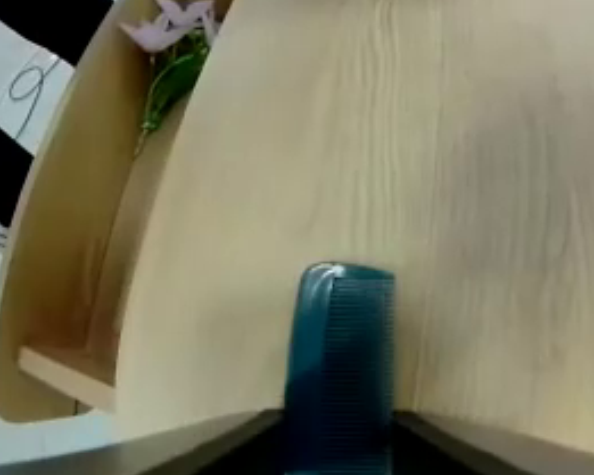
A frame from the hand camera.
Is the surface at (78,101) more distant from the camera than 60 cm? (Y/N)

N

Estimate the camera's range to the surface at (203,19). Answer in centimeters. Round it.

27 cm

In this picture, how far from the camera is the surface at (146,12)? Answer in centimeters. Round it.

28 cm

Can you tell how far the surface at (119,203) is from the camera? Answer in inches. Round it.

12 in

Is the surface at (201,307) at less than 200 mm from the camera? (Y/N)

Y

